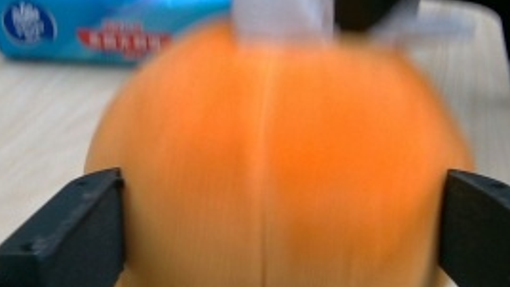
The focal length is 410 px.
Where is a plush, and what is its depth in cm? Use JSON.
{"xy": [286, 145], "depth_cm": 7.6}
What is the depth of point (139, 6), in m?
0.249
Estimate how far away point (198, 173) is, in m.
0.077
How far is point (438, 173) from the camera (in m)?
0.088
